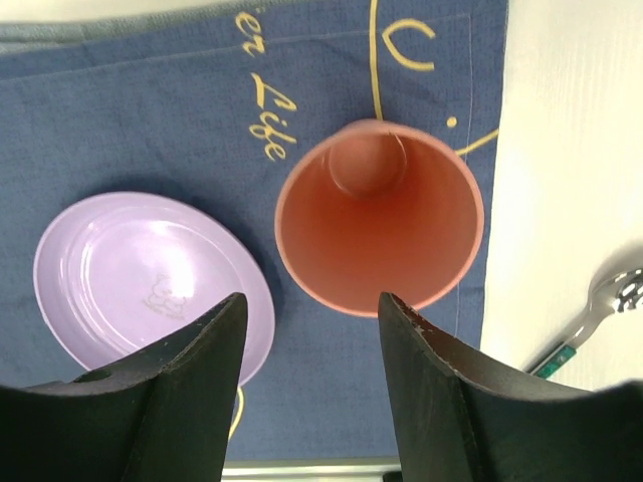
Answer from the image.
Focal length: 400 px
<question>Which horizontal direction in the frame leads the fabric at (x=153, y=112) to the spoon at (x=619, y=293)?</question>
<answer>right</answer>
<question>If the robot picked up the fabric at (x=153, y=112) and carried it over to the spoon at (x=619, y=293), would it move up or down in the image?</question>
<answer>down</answer>
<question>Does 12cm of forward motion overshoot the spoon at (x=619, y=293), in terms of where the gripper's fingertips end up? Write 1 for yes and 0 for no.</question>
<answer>1</answer>
